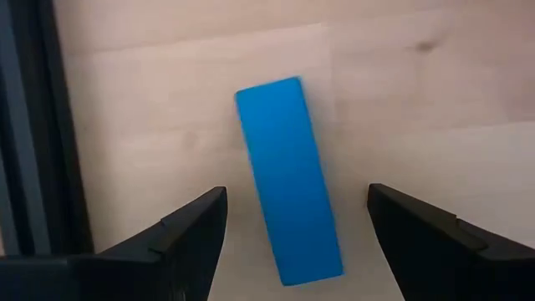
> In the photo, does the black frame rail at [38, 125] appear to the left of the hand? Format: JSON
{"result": true}
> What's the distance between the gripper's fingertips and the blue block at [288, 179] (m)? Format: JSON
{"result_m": 0.017}
